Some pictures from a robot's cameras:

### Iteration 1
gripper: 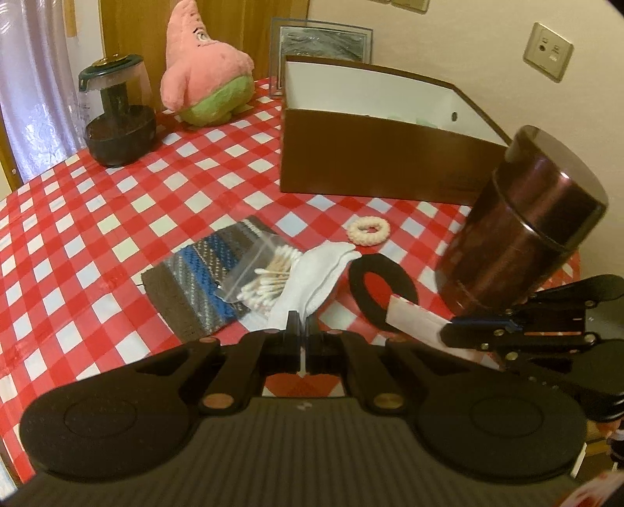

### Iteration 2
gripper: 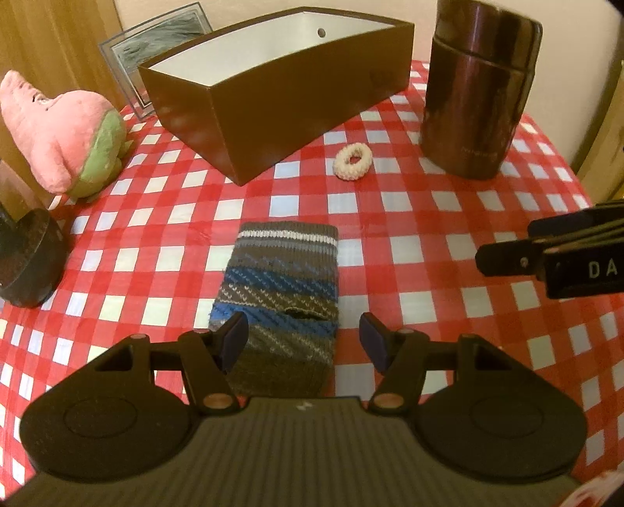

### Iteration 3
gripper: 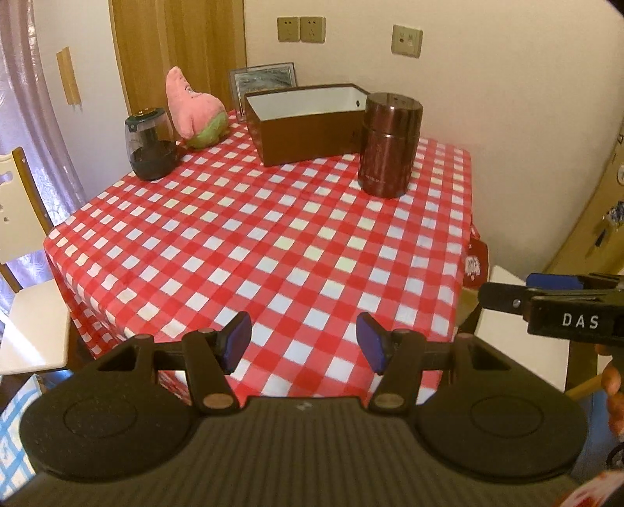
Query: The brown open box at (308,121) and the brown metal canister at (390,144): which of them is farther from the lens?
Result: The brown open box
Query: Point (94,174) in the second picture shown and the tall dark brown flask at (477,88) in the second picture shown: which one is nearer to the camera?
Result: The tall dark brown flask at (477,88) in the second picture shown
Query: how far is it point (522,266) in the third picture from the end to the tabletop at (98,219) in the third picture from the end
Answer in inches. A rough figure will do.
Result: 18 in
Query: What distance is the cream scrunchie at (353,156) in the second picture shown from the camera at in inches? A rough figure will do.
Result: 12 in
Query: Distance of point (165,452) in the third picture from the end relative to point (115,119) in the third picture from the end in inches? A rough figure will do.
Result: 18 in
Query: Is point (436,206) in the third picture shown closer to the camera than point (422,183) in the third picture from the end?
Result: No
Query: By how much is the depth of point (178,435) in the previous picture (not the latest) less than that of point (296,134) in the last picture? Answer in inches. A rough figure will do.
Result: 22 in
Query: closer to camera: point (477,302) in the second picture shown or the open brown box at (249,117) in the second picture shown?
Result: Point (477,302) in the second picture shown
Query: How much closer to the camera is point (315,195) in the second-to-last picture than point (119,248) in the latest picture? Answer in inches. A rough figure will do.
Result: 7 in
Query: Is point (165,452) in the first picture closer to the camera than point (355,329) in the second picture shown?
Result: Yes
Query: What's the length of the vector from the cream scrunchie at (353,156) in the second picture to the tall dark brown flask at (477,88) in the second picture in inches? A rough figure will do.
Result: 6 in
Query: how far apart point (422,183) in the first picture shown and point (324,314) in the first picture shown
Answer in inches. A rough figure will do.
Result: 9 in
